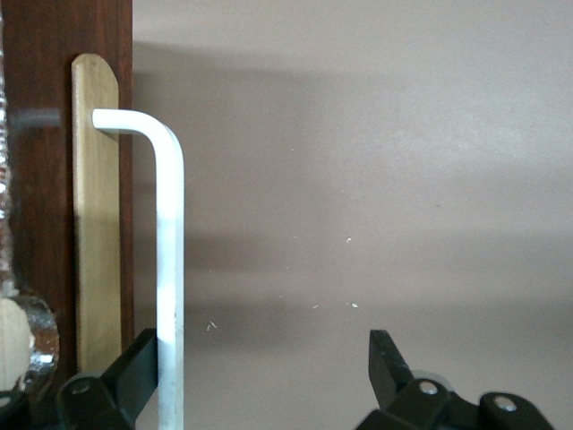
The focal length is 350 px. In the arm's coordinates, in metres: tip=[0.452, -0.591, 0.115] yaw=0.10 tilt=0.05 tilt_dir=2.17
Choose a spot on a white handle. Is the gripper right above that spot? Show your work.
White handle: at (108, 120)
Where the gripper would land: (280, 286)
Offset right in the image ~ -0.059 m
Offset up in the image ~ 0.102 m
Image right, in the arm's axes = (cos(yaw), sin(yaw)) = (cos(0.10), sin(0.10)) = (0.995, 0.100)
Image up, in the arm's axes = (-sin(yaw), cos(yaw)) = (-0.100, 0.995)
Move = offset right * image right + offset up * image up = -0.059 * (0.995, 0.100) + 0.102 * (-0.100, 0.995) = (-0.069, 0.096) m
Goal = tip + move = (0.452, -0.591) + (-0.069, 0.096) = (0.383, -0.495) m
Length of the move = sqrt((-0.069)**2 + 0.096**2) = 0.118 m
Lined up (within 0.02 m)? 0.118 >= 0.02, so no
